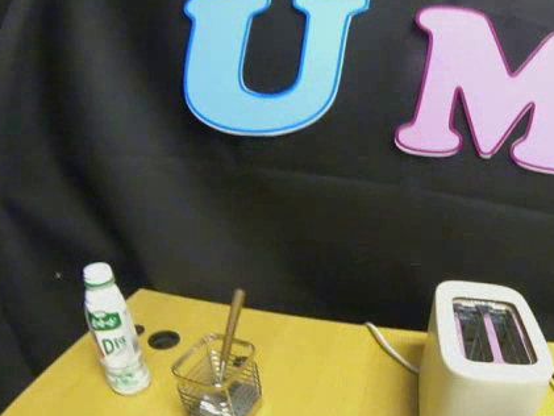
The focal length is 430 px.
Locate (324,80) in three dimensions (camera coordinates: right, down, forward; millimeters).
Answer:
(67, -250, 719)

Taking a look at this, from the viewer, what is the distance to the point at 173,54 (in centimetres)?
76.2

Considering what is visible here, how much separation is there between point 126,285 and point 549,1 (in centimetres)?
105.8

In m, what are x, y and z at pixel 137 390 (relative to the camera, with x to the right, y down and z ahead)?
(-0.222, 0.267, 0.532)

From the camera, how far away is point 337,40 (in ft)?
2.270

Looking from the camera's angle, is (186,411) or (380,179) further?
(380,179)

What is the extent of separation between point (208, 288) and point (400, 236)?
421 mm

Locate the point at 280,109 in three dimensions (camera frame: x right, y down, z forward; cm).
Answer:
(-0.3, -19.6, 75.2)

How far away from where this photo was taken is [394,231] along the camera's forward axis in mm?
777

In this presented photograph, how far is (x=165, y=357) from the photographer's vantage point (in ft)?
2.047

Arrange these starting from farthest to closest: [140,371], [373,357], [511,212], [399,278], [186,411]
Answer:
[399,278], [511,212], [373,357], [140,371], [186,411]

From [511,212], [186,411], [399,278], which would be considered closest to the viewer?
[186,411]

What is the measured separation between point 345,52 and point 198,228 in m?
0.462

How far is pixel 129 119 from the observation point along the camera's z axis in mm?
811

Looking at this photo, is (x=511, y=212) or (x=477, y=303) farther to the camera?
(x=511, y=212)

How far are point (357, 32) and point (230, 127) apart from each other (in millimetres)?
290

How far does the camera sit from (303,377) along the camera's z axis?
580 mm

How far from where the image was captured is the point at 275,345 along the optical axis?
0.664 m

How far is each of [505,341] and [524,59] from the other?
55.3 centimetres

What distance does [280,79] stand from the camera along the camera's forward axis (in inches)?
28.98

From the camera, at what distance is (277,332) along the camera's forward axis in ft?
2.304

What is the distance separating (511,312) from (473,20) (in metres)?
0.558
